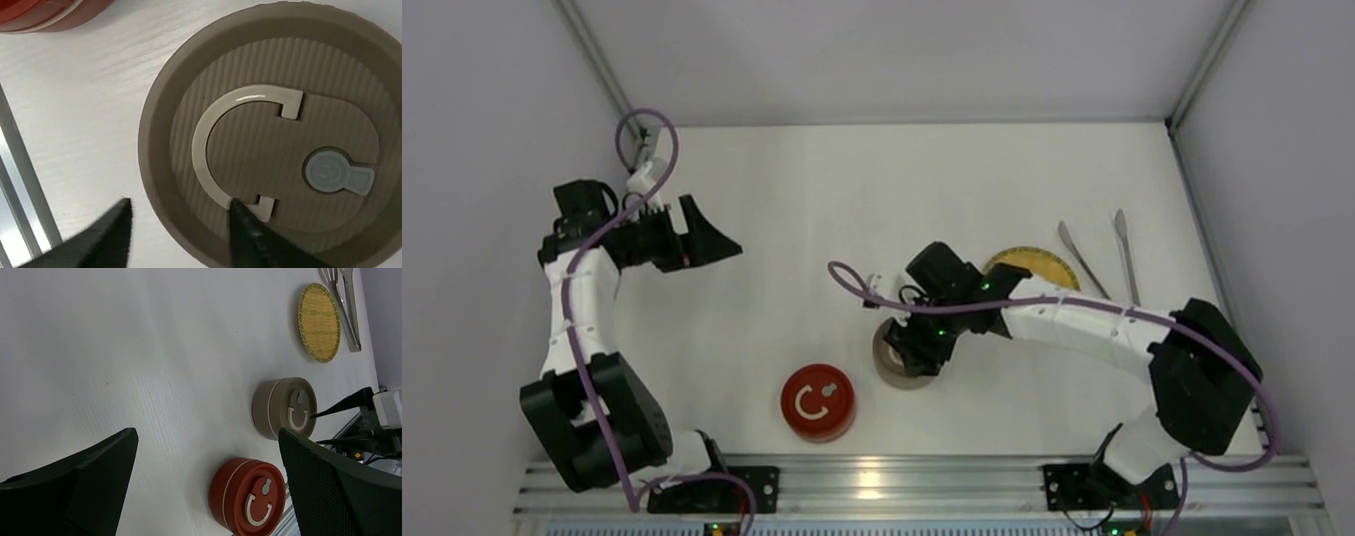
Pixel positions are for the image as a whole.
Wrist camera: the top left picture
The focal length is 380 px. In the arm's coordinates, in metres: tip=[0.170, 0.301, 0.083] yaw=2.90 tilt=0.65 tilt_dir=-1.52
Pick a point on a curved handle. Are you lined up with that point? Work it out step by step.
Curved handle: pixel (201, 142)
Going straight down, the gripper lands at: (185, 192)
Error right in the image ≈ 0.007 m
Error up in the image ≈ 0.023 m
Image right, in the arm's axes = (cos(yaw), sin(yaw)) = (cos(2.90), sin(2.90)) = (-0.971, 0.239)
Image up, in the arm's axes = (-sin(yaw), cos(yaw)) = (-0.239, -0.971)
Move = error right · image right + error up · image up = 0.007 · (-0.971, 0.239) + 0.023 · (-0.239, -0.971) = (-0.012, -0.021) m
Target = tip + move = (0.170, 0.301) + (-0.012, -0.021) = (0.158, 0.280) m
Length of the move = √((-0.012)² + (-0.021)²) = 0.024 m
Lined up (within 0.02 m)? 0.024 ≥ 0.02, so no
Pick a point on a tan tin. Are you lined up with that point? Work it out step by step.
Tan tin: pixel (381, 63)
Going straight down, the gripper lands at: (185, 192)
Error right in the image ≈ 0.070 m
Error up in the image ≈ 0.055 m
Image right, in the arm's axes = (cos(yaw), sin(yaw)) = (cos(2.90), sin(2.90)) = (-0.971, 0.239)
Image up, in the arm's axes = (-sin(yaw), cos(yaw)) = (-0.239, -0.971)
Move = error right · image right + error up · image up = 0.070 · (-0.971, 0.239) + 0.055 · (-0.239, -0.971) = (-0.081, -0.037) m
Target = tip + move = (0.170, 0.301) + (-0.081, -0.037) = (0.089, 0.264) m
Length of the move = √((-0.081)² + (-0.037)²) = 0.089 m
Lined up (within 0.02 m)? 0.089 ≥ 0.02, so no
